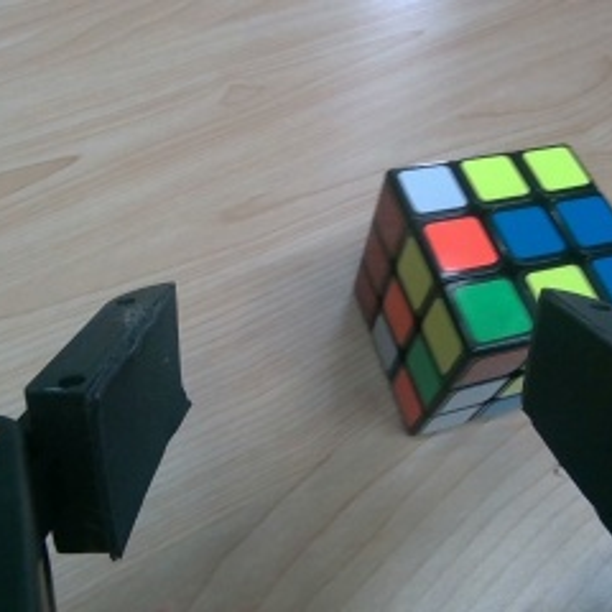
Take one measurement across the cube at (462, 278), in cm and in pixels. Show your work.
Physical span ≈ 7.5 cm
Edges: (368, 328), (607, 203)
Span in pixels = sqrt((607 - 368)^2 + (328 - 203)^2) = 270 px
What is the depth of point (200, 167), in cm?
21.5
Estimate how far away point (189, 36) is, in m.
0.256
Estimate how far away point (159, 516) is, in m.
0.150
